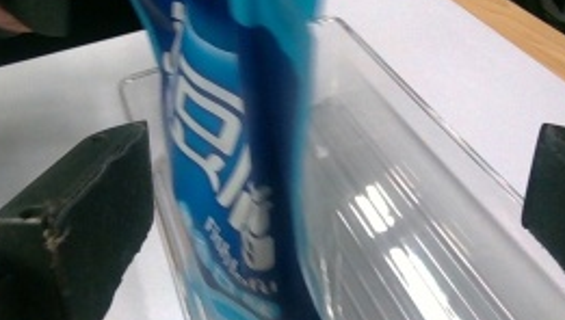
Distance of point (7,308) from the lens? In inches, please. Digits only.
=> 2.5
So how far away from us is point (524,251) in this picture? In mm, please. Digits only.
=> 281
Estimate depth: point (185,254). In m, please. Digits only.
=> 0.296
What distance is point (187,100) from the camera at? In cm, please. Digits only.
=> 15.4
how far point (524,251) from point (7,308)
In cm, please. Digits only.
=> 28.4
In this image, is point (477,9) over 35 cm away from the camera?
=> yes
